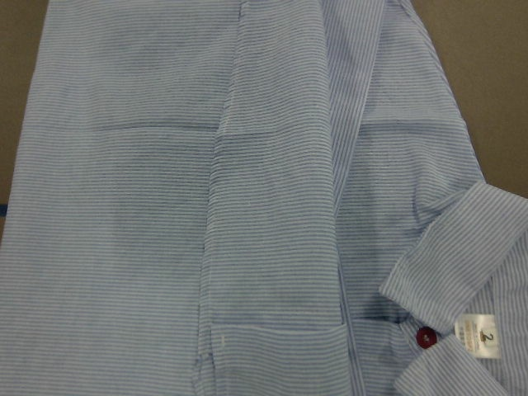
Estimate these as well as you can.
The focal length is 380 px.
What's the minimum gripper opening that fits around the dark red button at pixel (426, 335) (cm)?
1.3 centimeters
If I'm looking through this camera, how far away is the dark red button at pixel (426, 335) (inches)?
9.3 inches
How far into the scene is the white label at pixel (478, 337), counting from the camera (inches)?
9.2 inches
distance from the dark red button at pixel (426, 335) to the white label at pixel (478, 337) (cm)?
3.2 centimeters
